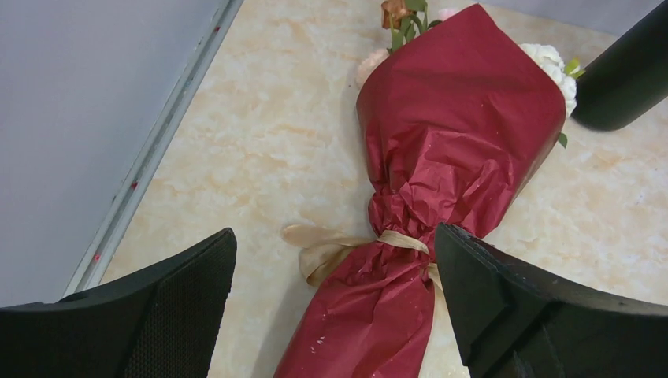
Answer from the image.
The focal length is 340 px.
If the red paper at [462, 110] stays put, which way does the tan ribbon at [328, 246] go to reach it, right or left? Right
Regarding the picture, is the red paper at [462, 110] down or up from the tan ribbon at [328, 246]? Up
